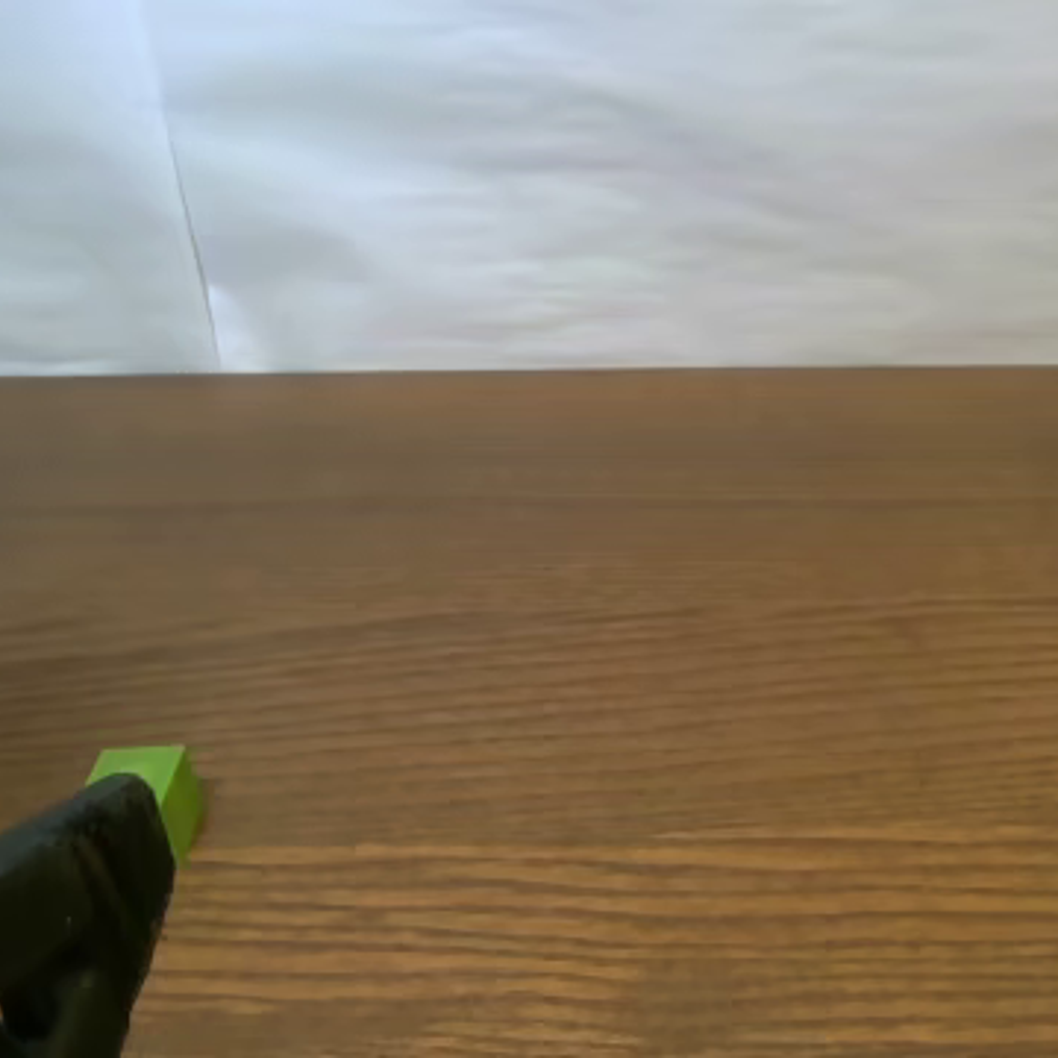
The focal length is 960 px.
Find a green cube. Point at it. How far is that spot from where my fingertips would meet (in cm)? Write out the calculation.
Where the fingertips would meet: pixel (643, 824), depth ≈ 9.8 cm
Green cube: pixel (183, 797), depth ≈ 30.4 cm
Forward = object depth - fingertip depth = 30.4 - 9.8 = 20.6 cm
Right of the fingertips ≈ -14.6 cm
Down from the fingertips ≈ 5.3 cm
Distance = √(forward² + right² + down²) = √(20.6² + (-14.6)² + 5.3²) = 25.8 cm
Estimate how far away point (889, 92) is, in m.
0.542
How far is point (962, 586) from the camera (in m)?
0.430
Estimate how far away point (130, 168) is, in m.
0.550
